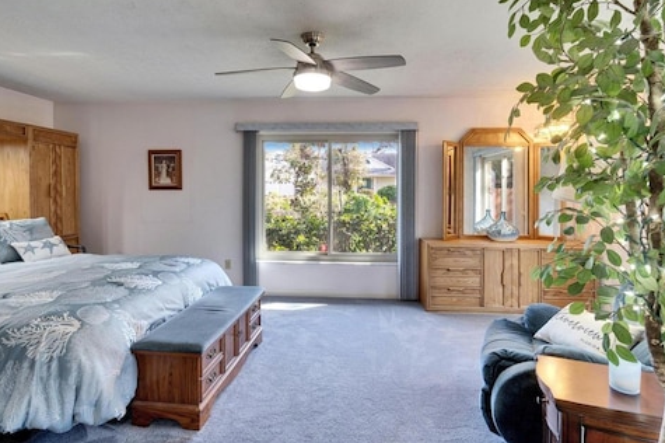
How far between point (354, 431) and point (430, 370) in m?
0.95

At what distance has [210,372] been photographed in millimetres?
2344

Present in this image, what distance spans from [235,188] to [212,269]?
168 cm

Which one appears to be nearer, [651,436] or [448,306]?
[651,436]

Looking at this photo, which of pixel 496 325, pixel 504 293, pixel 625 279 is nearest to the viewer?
pixel 625 279

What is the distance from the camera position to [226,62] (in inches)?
135

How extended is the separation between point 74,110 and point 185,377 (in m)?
4.39

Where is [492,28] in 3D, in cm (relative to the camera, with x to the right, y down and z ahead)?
(111, -134, 274)

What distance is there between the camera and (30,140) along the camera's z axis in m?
4.16

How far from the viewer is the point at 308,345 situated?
133 inches

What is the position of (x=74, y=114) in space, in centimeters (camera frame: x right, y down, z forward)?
(-330, -137, 499)

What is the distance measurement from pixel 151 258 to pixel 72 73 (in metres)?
1.97

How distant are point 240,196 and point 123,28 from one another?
247 centimetres

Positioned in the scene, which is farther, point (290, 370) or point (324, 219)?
point (324, 219)

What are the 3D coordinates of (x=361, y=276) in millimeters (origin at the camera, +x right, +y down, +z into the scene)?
(363, 679, 4901)

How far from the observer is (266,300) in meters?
4.77

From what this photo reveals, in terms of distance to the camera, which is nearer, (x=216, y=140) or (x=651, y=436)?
(x=651, y=436)

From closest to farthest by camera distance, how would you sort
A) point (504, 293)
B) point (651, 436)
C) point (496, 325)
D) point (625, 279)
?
point (625, 279)
point (651, 436)
point (496, 325)
point (504, 293)

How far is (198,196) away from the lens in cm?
500

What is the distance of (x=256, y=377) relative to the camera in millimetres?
2792

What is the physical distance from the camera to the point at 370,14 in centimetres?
251

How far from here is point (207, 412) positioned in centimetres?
228

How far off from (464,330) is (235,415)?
92.0 inches
